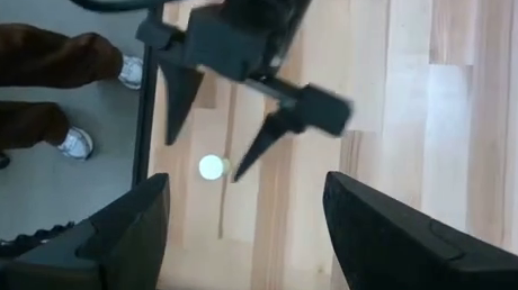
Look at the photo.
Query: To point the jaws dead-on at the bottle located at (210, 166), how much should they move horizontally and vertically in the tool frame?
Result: left by 1.5 cm, down by 12.1 cm
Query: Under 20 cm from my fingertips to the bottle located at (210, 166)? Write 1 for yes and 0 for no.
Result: 0
